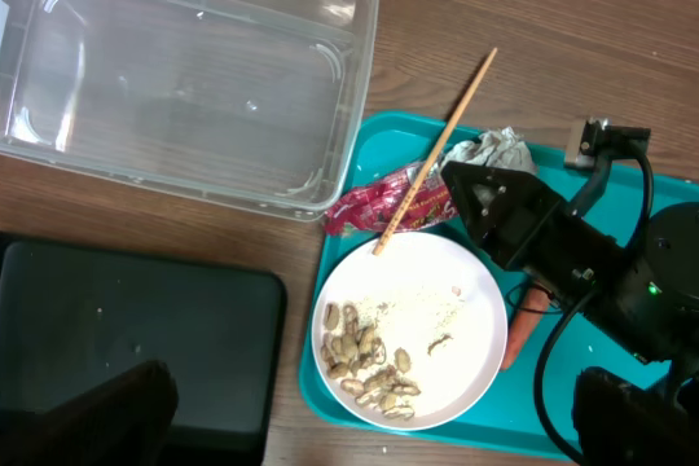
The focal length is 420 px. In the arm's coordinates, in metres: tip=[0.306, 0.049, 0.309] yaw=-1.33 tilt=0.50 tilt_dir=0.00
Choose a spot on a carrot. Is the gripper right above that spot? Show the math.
Carrot: at (524, 322)
Spot straight below the gripper: (332, 281)
Error right in the picture ≈ 0.188 m
Error up in the picture ≈ -0.041 m
Picture right, in the arm's axes = (cos(yaw), sin(yaw)) = (cos(-1.33), sin(-1.33)) = (0.238, -0.971)
Picture up, in the arm's axes = (-sin(yaw), cos(yaw)) = (0.971, 0.238)
Move = error right × picture right + error up × picture up = 0.188 × (0.238, -0.971) + (-0.041) × (0.971, 0.238) = (0.005, -0.192) m
New position = tip + move = (0.306, 0.049) + (0.005, -0.192) = (0.311, -0.143) m
Distance to move = √(0.005² + (-0.192)²) = 0.192 m
Lined up (within 0.02 m)? 0.192 ≥ 0.02, so no
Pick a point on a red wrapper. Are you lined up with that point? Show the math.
Red wrapper: at (364, 209)
Spot straight below the gripper: (332, 281)
Error right in the picture ≈ 0.029 m
Error up in the picture ≈ 0.066 m
Picture right, in the arm's axes = (cos(yaw), sin(yaw)) = (cos(-1.33), sin(-1.33)) = (0.238, -0.971)
Picture up, in the arm's axes = (-sin(yaw), cos(yaw)) = (0.971, 0.238)
Move = error right × picture right + error up × picture up = 0.029 × (0.238, -0.971) + 0.066 × (0.971, 0.238) = (0.071, -0.012) m
New position = tip + move = (0.306, 0.049) + (0.071, -0.012) = (0.377, 0.037) m
Distance to move = √(0.071² + (-0.012)²) = 0.072 m
Lined up (within 0.02 m)? 0.072 ≥ 0.02, so no
